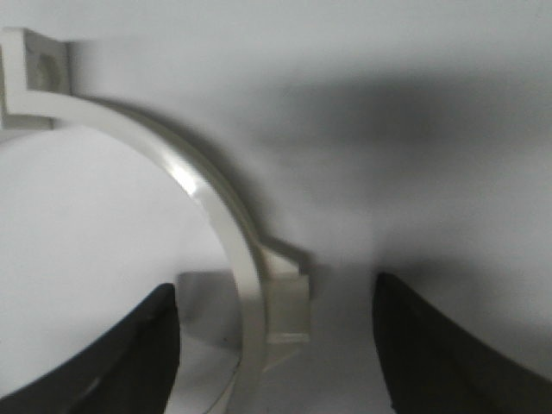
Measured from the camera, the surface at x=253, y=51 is 0.117 meters away.
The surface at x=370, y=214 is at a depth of 0.121 meters.
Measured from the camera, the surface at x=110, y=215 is 0.126 meters away.
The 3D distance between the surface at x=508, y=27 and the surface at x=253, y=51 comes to 0.068 meters.
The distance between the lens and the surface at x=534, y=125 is 0.116 meters.
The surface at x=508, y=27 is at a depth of 0.113 meters.
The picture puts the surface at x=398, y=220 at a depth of 0.121 meters.
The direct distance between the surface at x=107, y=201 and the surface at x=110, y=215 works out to 0.004 meters.
